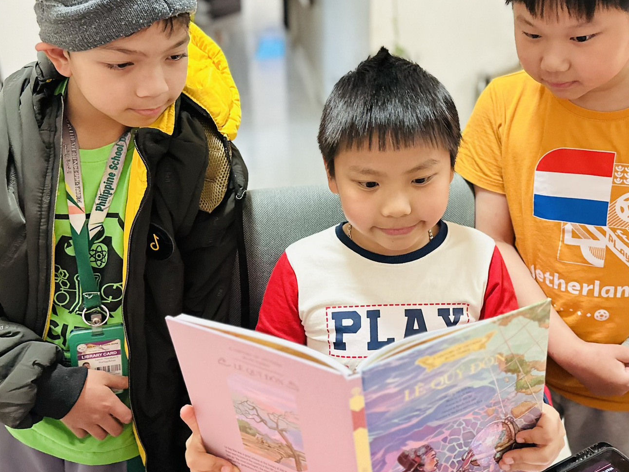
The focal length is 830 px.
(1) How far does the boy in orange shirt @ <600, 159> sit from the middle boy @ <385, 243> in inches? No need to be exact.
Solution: About 10 inches.
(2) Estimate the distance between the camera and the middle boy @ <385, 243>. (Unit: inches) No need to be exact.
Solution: About 31 inches.
